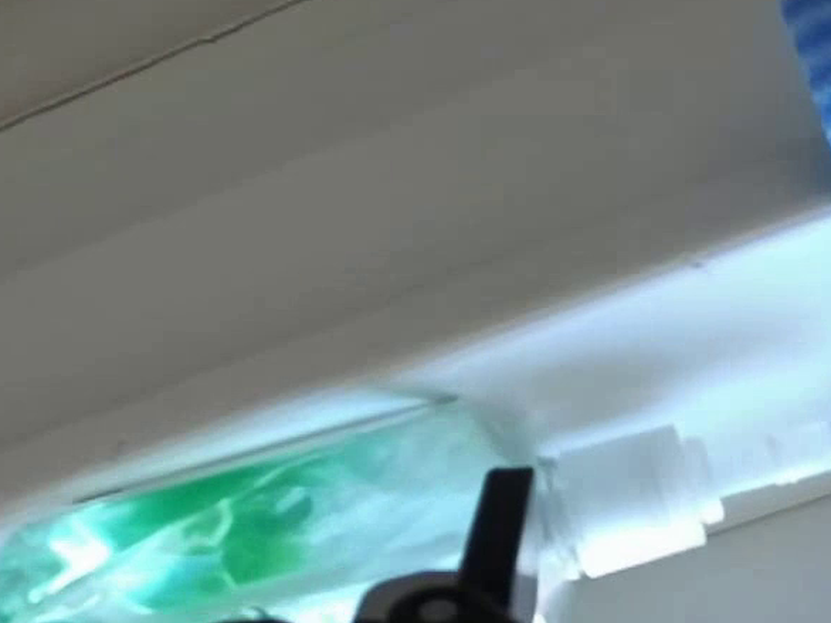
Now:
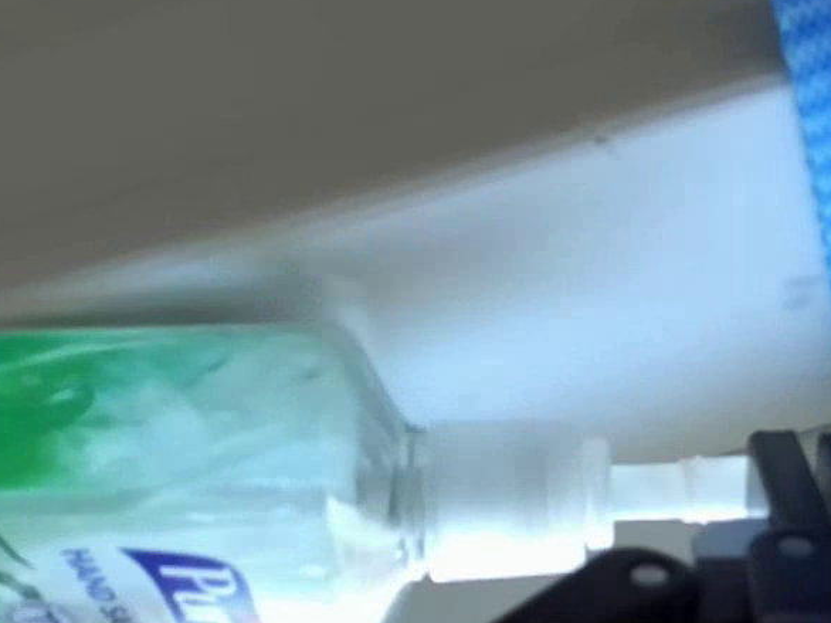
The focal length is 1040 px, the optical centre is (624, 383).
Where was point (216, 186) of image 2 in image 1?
[379, 320]
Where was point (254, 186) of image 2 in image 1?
[411, 318]
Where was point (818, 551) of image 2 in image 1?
on the gripper
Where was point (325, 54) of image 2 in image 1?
[452, 193]
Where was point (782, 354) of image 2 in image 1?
out of view
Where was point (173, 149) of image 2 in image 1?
[337, 286]
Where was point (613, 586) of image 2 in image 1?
on the gripper
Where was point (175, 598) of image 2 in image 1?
out of view
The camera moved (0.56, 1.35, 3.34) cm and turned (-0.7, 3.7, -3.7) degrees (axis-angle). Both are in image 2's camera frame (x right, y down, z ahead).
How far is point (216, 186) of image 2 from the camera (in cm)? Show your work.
Same point in image 1: (379, 320)
Lens distortion: small
With the camera's turn undone = (379, 320) rotated by (0.7, -3.7, 3.7) degrees = (312, 288)
Disparity in y = 288 - 186 = 102 px
Pixels from centre = 288 - 383 = -95 px
Depth = (focal length * move down - pixels from centre * move ahead) / disparity = (1040 * 1.35 - (-95) * 3.34) / 102 = (1404 - (-317.3)) / 102 = 1721.3 / 102 = 16.9 cm
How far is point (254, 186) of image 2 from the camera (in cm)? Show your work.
Same point in image 1: (411, 318)
Lens distortion: small
With the camera's turn undone = (411, 318) rotated by (0.7, -3.7, 3.7) degrees = (345, 288)
Disparity in y = 288 - 186 = 102 px
Pixels from centre = 288 - 383 = -95 px
Depth = (focal length * move down - pixels from centre * move ahead) / disparity = (1040 * 1.35 - (-95) * 3.34) / 102 = (1404 - (-317.3)) / 102 = 1721.3 / 102 = 16.9 cm
